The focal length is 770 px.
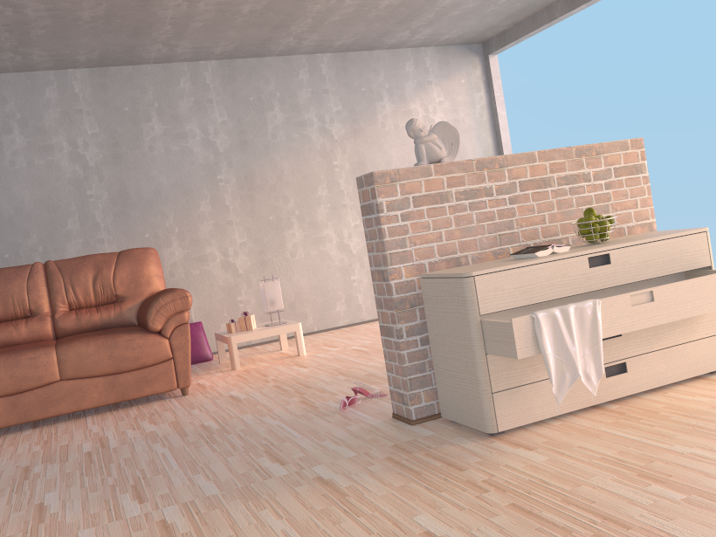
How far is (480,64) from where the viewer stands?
7516mm

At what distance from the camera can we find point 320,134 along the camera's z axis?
273 inches

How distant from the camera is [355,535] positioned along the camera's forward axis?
7.02 ft

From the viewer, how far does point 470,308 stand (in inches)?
111

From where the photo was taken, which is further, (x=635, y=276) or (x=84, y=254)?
(x=84, y=254)

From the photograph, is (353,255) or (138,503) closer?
(138,503)

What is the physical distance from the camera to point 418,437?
302cm

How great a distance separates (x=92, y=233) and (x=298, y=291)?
1.77 metres

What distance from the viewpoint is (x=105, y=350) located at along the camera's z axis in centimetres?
459

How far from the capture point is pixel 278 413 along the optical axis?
152 inches

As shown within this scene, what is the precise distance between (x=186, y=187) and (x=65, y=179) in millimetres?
937

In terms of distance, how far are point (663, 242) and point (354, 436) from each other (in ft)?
4.86

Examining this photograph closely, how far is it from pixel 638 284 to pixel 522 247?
0.51 meters

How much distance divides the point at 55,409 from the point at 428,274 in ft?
8.50

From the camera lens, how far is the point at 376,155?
7.12 m

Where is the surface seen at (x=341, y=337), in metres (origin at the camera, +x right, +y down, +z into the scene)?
(-0.13, 0.56, 6.33)

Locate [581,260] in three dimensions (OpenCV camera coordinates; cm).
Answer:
(87, -3, 297)

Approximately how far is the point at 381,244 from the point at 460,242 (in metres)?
0.36

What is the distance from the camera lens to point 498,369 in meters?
2.83

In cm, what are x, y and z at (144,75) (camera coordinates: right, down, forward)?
(-176, -159, 640)

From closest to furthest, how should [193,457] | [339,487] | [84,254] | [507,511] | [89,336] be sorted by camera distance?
1. [507,511]
2. [339,487]
3. [193,457]
4. [89,336]
5. [84,254]

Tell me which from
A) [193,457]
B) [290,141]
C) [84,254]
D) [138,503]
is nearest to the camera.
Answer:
[138,503]

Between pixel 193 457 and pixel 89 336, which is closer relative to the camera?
pixel 193 457
